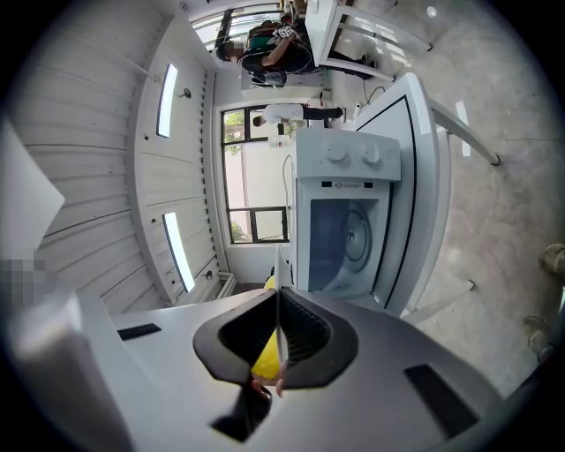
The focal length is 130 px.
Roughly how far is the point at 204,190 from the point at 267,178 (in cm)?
158.1

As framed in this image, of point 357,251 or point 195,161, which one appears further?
point 195,161

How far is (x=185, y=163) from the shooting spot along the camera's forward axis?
7.058ft

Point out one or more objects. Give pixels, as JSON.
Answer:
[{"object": "corn", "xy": [266, 358]}]

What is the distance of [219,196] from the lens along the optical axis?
10.122ft

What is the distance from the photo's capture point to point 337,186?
28.3 centimetres

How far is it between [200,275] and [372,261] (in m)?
3.294

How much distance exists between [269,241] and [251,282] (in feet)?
4.528

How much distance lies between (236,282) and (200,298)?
128.0 centimetres

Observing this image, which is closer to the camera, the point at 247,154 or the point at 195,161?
the point at 195,161

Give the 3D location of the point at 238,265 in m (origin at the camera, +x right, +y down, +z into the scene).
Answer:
(-1.230, 1.134, 3.587)

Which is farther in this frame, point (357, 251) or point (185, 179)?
point (185, 179)

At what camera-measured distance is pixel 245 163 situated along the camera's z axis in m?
3.133

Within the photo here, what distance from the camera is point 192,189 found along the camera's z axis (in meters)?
2.456

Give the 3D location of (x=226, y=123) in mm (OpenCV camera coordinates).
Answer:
(-1445, -2639, 2809)

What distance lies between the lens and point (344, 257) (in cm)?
50.0

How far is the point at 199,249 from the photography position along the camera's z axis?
270.7cm

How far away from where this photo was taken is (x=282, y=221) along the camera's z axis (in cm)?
352.6
